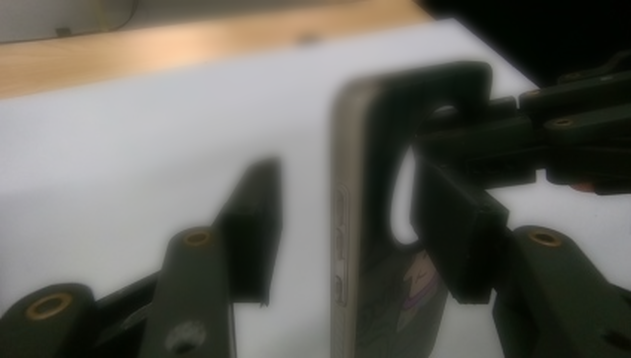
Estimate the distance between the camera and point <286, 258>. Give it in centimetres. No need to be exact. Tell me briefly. The depth of point <286, 258> is 23 centimeters.
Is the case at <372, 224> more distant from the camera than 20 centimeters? no
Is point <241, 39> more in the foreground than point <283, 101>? no
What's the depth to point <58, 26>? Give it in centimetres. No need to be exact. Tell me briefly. In camera coordinates, point <58, 26> has a depth of 131 centimeters.
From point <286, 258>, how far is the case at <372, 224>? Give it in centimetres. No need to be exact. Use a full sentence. The distance of point <286, 258> from the case at <372, 224> is about 15 centimeters.
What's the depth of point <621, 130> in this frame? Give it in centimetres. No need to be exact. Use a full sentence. In this image, the depth of point <621, 130> is roughly 9 centimeters.
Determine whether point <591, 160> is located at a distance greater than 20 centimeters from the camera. no
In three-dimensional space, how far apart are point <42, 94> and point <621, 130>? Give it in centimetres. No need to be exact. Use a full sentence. Measured point to point, point <42, 94> and point <621, 130> are 37 centimeters apart.
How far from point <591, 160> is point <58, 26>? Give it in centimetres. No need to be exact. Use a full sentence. The vector from point <58, 26> to point <591, 160> has a length of 177 centimeters.
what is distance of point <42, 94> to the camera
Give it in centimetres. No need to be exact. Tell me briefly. The scene depth at point <42, 94> is 27 centimeters.
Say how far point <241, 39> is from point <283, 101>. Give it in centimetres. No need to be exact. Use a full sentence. The actual distance between point <241, 39> and point <283, 101> is close to 14 centimeters.
